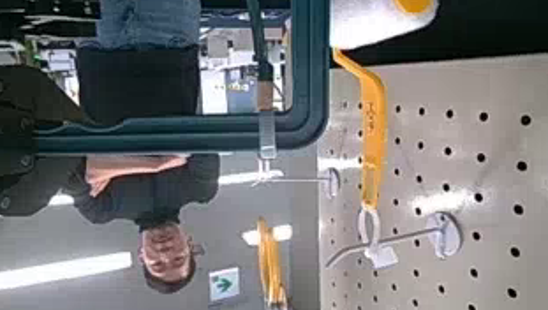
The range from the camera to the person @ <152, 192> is 137.0 cm.
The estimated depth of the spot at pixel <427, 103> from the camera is 32.2 cm.
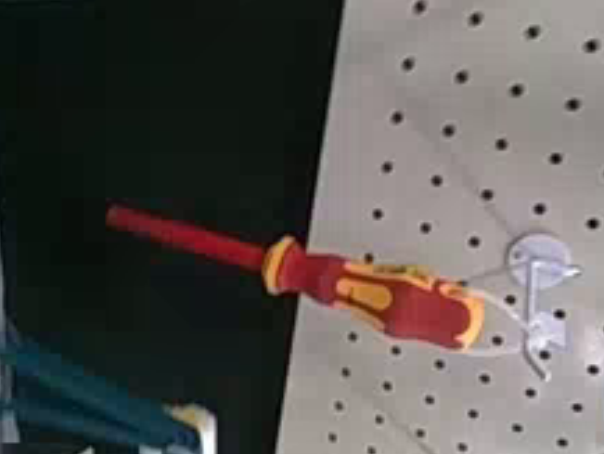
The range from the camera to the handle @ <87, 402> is 30.1 cm.
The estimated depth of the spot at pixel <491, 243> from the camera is 33.0 cm.
